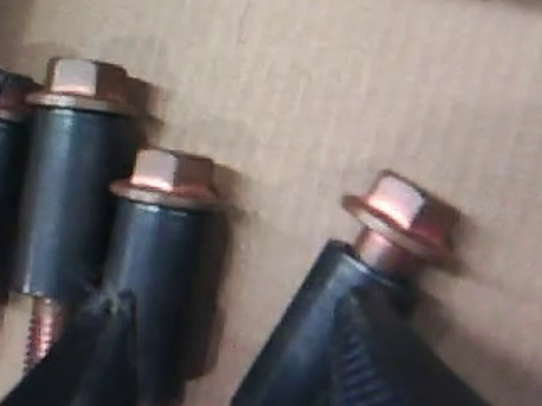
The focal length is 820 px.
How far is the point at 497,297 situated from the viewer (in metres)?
0.147

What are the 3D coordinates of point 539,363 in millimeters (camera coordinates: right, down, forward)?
(45, 27, 145)

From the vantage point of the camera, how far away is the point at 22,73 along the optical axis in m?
0.170

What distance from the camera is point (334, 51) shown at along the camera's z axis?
156 mm

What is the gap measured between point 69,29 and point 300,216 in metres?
0.063

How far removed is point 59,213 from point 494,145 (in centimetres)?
7.9

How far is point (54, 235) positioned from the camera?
5.90 inches

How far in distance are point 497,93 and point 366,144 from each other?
2.5 centimetres

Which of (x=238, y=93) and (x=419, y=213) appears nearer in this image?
(x=419, y=213)

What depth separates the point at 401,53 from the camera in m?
0.153

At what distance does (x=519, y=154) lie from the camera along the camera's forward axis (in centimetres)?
14.7

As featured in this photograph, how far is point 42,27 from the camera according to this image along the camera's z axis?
0.557ft

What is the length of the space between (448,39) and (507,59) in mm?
11

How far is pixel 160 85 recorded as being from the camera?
0.535ft

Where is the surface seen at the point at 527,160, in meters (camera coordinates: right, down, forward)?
(0.045, -0.008, 0.147)

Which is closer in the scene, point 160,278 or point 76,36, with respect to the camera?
point 160,278

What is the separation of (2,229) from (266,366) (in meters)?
0.058

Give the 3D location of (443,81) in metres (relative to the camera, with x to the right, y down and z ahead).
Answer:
(0.032, -0.022, 0.151)

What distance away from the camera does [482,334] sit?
147mm

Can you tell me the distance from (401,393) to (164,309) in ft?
0.229
